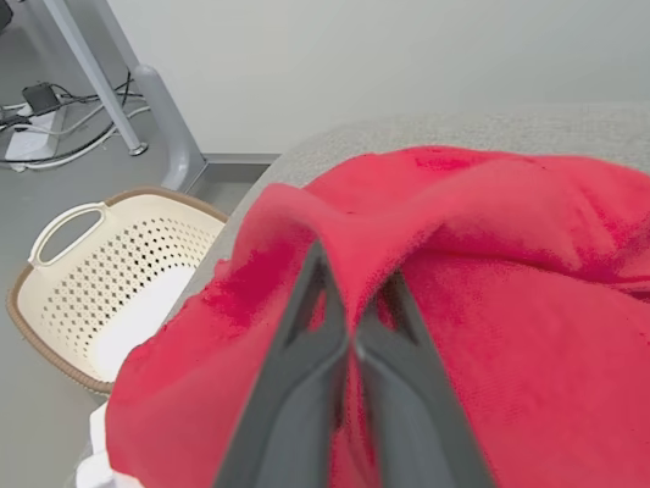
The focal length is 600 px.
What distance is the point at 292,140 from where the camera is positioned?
863mm

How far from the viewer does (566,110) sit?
35.8cm

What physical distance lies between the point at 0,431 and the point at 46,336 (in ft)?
0.550

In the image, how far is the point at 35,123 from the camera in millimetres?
1288

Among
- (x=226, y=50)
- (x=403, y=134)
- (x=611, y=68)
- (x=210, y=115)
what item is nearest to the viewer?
(x=403, y=134)

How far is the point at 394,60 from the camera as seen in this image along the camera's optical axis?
702mm

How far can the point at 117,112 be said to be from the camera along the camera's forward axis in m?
1.093

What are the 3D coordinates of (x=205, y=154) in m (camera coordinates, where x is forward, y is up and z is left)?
(0.947, 0.141, 0.185)

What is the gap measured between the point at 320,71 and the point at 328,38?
5.2 centimetres

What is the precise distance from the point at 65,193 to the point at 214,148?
355 millimetres

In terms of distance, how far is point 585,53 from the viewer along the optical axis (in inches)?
24.03

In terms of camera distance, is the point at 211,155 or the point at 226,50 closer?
the point at 226,50

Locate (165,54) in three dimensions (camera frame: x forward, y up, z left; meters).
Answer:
(0.814, 0.257, 0.215)

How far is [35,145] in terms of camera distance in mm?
1231

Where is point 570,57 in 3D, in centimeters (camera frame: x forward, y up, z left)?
(62.1, 20.1, -26.5)

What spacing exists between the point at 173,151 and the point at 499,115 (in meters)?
0.646

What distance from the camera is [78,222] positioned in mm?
921

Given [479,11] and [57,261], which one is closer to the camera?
[479,11]

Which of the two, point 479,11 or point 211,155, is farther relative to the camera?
point 211,155

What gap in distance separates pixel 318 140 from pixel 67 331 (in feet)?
1.668

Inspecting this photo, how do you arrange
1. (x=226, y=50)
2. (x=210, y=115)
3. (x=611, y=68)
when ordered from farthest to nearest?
1. (x=210, y=115)
2. (x=226, y=50)
3. (x=611, y=68)

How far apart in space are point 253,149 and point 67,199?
40.8 cm

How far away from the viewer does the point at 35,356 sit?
855mm
